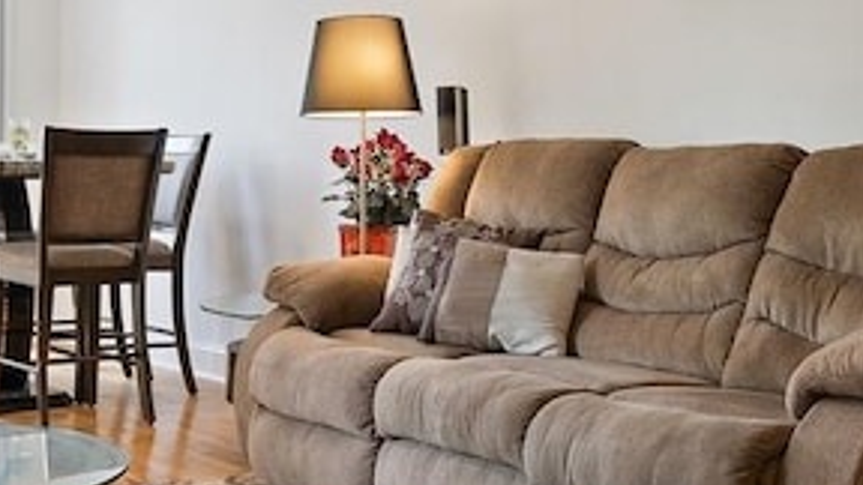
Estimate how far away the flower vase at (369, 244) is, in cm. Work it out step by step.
Endpoints: (337, 240), (397, 240)
Real size: about 20.4 cm
Apparent size = 397 - 337 = 60 px
Focal length: about 1490 px
Depth = focal length * real size / apparent size = 1490 * 20.4 / 60 = 506.6 cm
